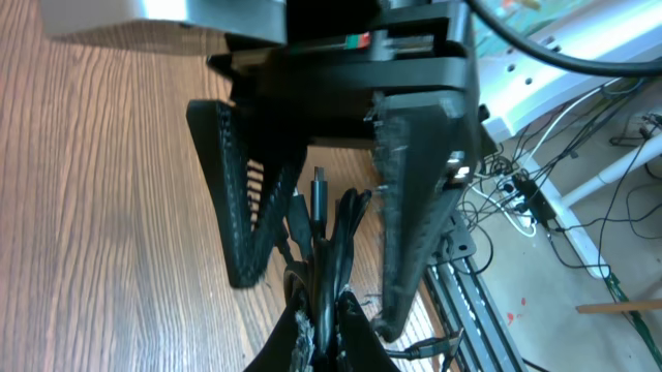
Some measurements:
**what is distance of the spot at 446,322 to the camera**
0.354 m

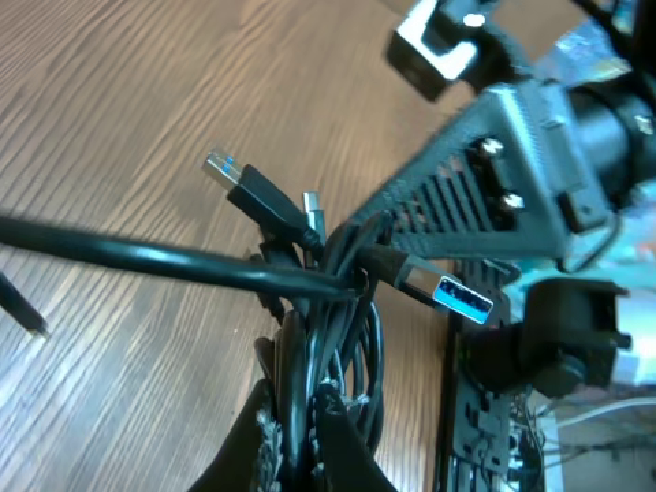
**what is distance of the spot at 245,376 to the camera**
0.373 m

